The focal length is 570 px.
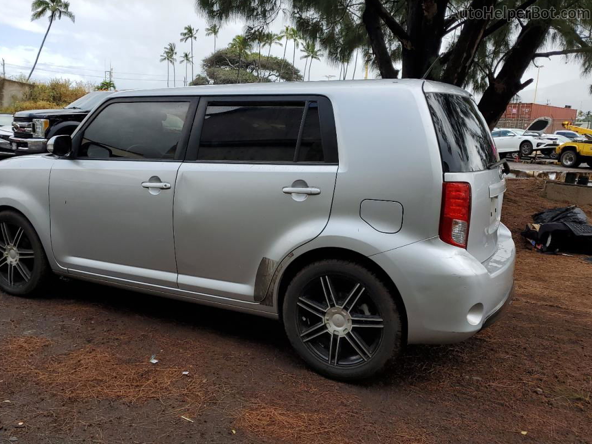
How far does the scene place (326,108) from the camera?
3515mm

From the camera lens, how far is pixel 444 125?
3.32m

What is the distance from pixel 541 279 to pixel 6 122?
56.2 ft

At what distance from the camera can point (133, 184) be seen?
406 cm

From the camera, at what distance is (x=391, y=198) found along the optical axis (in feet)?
10.6

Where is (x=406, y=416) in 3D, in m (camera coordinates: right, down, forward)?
(0.60, 1.06, 3.11)

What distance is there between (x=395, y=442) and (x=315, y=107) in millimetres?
1975

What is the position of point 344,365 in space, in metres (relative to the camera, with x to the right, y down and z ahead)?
(0.29, 0.86, 3.43)

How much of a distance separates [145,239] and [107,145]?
86cm

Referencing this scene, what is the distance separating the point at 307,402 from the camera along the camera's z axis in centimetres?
321

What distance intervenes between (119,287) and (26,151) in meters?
13.4

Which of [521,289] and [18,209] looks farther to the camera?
[521,289]

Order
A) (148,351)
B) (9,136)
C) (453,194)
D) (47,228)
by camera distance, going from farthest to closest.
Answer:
(9,136) → (47,228) → (148,351) → (453,194)

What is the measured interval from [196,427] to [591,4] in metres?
6.47

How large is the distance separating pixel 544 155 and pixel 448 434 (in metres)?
28.6

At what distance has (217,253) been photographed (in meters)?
3.79

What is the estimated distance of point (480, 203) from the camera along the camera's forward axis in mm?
3327

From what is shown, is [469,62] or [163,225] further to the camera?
[469,62]

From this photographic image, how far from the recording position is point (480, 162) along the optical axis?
3504mm

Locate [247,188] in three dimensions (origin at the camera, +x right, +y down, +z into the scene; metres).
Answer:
(-0.31, -0.21, 3.63)

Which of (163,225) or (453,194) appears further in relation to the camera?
(163,225)

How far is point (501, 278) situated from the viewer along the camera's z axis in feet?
11.4

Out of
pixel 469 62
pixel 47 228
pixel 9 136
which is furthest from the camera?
pixel 9 136
